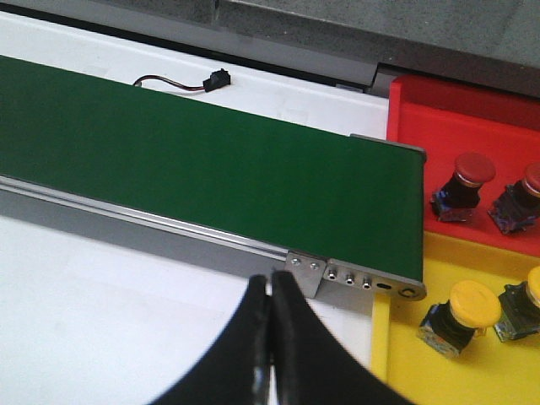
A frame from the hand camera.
1. would the yellow button near (475, 305) be more than 5cm across
nope
2. How far off is the green conveyor belt near (299, 187) from the yellow button near (475, 305) in cm?
~16.8cm
